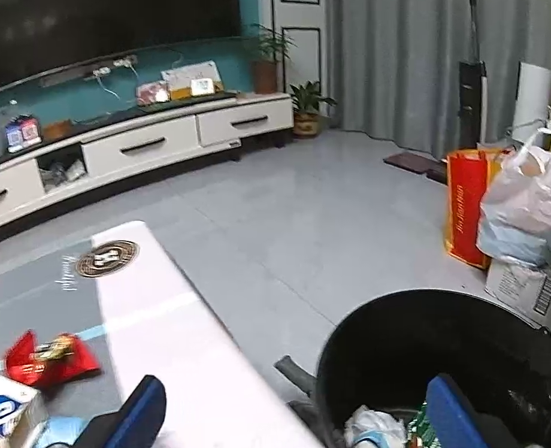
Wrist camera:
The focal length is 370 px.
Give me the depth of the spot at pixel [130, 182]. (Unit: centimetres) 181.5 centimetres
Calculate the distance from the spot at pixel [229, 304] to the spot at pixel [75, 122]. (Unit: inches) 56.6 inches
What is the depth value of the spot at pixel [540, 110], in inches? 49.5 inches
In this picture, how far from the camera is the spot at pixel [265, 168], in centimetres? 196.1 centimetres
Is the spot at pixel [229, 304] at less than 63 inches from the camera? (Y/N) Y
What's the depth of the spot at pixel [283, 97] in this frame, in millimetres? 2123 millimetres
